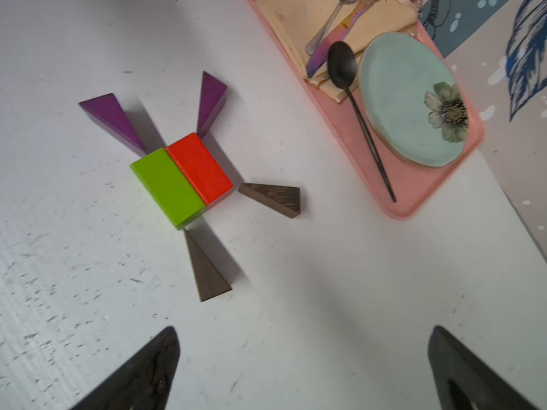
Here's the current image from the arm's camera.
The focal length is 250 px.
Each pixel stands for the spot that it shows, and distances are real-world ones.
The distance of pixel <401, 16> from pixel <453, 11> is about 8.4 cm.
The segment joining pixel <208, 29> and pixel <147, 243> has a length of 23.3 cm.
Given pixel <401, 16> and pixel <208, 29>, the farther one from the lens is pixel <401, 16>.
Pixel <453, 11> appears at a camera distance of 35.3 cm.
